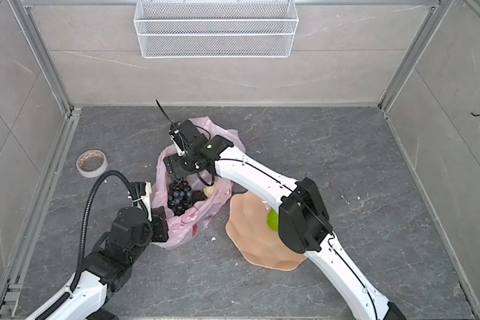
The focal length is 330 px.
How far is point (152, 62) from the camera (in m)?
1.114
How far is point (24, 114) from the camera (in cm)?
100.0
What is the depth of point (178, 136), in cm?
80.2
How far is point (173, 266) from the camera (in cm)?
86.8
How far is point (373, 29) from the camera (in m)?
1.025
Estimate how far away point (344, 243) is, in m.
0.909
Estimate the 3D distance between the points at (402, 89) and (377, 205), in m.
0.458
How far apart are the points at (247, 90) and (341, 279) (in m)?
0.728
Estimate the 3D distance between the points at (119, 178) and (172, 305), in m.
0.361
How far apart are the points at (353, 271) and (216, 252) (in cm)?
35.6
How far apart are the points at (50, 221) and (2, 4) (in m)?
0.610
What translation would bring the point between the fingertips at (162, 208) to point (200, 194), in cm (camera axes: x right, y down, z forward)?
9.5, -1.7, 9.5
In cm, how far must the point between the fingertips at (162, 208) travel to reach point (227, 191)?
17.5
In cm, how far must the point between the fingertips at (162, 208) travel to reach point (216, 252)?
18.9
